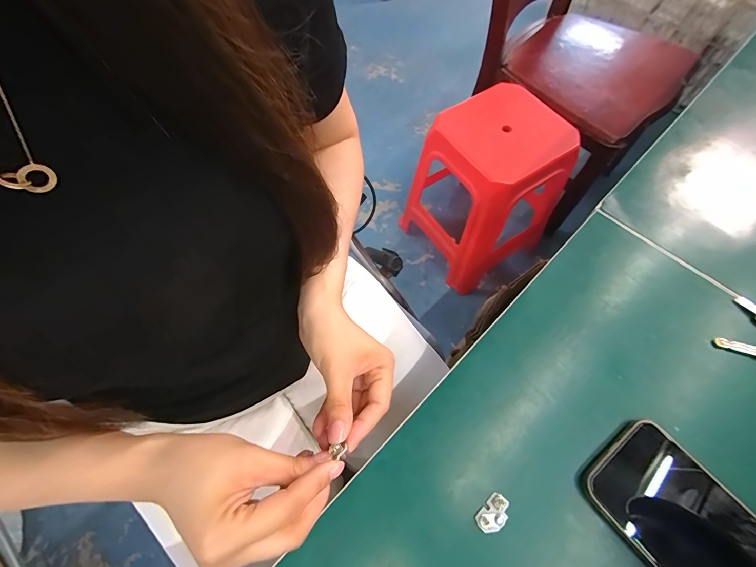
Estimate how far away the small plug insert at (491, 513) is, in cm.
24.6
